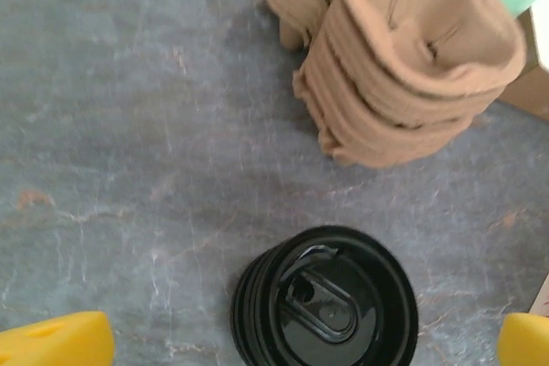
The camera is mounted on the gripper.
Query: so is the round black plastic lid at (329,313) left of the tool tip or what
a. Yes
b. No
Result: b
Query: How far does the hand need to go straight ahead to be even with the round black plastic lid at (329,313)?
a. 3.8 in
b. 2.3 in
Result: a
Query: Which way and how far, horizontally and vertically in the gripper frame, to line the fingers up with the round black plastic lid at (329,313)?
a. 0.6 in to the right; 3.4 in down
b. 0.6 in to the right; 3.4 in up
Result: a
